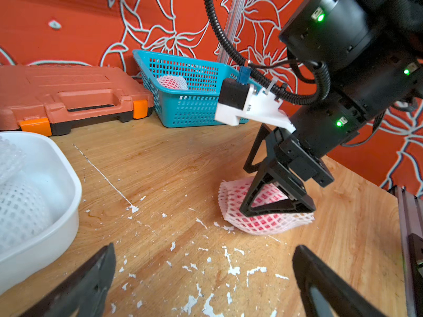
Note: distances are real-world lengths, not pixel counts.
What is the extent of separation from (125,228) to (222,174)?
196 mm

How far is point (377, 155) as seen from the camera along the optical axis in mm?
557

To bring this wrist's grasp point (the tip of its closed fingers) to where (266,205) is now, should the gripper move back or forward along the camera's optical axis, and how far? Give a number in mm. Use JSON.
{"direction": "forward", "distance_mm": 123}

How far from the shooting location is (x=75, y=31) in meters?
0.39

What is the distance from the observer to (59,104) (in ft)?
0.94

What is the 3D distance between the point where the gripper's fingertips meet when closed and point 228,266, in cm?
16.3

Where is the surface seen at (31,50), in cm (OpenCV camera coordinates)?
(-38.4, -21.5, 35.8)

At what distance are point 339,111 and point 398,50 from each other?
0.06 m

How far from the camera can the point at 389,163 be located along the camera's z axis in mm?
545

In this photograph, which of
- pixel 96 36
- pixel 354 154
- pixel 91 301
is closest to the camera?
pixel 91 301

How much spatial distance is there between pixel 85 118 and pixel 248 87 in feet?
1.00

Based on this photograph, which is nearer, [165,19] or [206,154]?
[206,154]

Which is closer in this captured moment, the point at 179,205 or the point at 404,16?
the point at 404,16

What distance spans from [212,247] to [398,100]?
24.7cm

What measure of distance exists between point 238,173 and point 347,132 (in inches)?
8.61

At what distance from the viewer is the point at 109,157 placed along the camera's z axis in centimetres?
31.1

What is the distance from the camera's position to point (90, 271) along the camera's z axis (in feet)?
0.25

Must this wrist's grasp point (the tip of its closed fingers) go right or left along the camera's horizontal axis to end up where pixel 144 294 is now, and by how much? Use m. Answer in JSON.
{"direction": "left", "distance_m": 0.068}

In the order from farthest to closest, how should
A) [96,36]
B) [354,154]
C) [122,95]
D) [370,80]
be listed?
[354,154] > [96,36] > [122,95] > [370,80]

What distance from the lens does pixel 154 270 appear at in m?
0.21

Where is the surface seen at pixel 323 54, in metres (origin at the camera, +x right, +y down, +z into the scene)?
(0.095, -0.083, 0.153)

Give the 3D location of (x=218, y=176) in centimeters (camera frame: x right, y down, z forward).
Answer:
(1.3, 3.3, 35.5)

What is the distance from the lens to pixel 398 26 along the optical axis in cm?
13.5

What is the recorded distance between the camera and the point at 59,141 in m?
0.30

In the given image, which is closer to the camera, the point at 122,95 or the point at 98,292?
the point at 98,292

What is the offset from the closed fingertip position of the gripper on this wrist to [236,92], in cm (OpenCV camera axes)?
(3.1, -11.6, 10.0)

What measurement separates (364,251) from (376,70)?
11.80 inches
